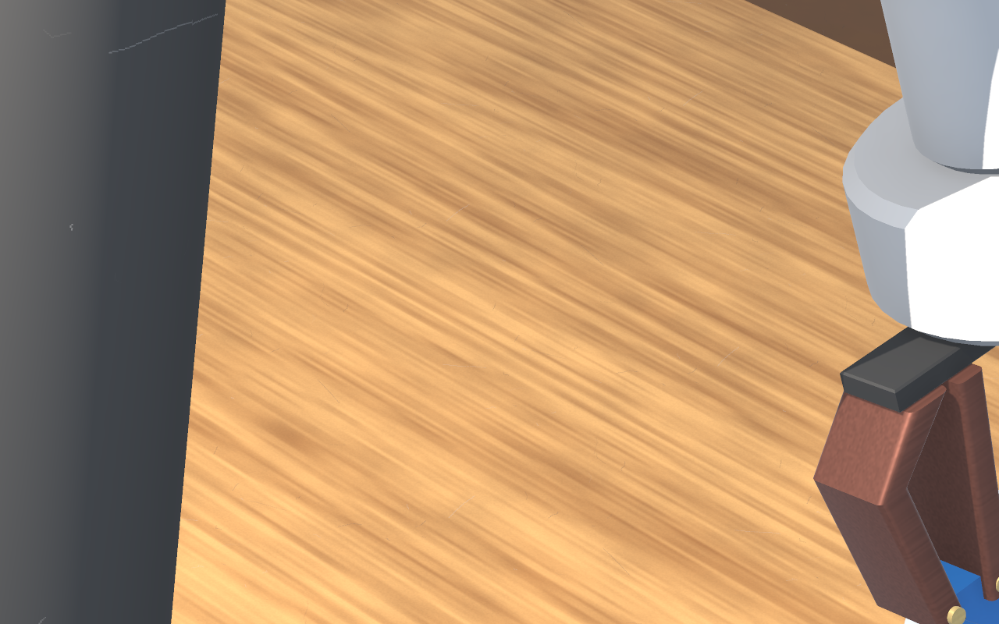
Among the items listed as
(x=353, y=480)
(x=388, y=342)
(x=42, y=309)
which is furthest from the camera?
(x=388, y=342)

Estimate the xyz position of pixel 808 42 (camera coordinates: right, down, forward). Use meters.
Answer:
(0.145, -0.127, 1.589)

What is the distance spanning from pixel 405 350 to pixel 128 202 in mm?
699

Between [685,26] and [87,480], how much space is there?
94.5 centimetres

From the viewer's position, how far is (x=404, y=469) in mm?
1280

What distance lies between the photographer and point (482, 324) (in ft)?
4.490

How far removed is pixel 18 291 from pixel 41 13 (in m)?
0.061

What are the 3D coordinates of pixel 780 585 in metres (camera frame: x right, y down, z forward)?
(0.102, 0.099, 1.227)

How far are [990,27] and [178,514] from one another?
20.3 cm

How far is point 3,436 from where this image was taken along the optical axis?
67.5 centimetres

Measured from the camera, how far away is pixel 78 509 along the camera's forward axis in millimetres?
687

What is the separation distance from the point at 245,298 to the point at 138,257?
0.717m

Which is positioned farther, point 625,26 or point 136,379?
point 625,26

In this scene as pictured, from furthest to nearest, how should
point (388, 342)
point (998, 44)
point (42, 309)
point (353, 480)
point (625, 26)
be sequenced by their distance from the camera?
point (625, 26) > point (388, 342) > point (353, 480) > point (998, 44) > point (42, 309)

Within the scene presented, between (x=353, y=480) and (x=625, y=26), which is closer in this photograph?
(x=353, y=480)

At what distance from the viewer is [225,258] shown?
1.404 meters

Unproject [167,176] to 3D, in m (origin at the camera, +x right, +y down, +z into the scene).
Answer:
(-0.064, -0.026, 0.657)

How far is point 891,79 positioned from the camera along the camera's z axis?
1.561 meters

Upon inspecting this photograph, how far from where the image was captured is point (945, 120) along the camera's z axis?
745mm

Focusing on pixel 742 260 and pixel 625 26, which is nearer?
pixel 742 260

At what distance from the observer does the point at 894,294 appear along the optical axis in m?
0.762

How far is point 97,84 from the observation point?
636 millimetres

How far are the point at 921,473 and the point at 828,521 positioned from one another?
0.485 metres
